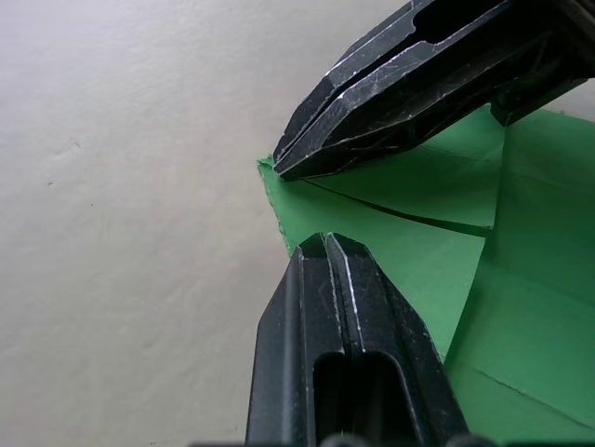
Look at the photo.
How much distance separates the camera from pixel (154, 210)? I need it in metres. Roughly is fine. 0.11 m
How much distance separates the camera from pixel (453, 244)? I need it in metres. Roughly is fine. 0.10 m
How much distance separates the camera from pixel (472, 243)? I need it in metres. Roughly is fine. 0.10 m
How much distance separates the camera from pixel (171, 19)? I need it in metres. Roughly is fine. 0.15 m
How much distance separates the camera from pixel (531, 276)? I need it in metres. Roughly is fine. 0.10 m
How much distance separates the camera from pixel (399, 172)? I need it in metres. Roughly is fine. 0.12 m
